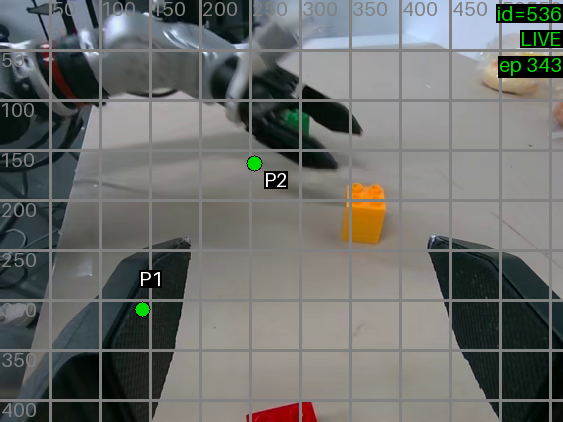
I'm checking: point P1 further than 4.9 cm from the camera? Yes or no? Yes.
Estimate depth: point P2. 38.4 cm.
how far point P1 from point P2 32.4 cm.
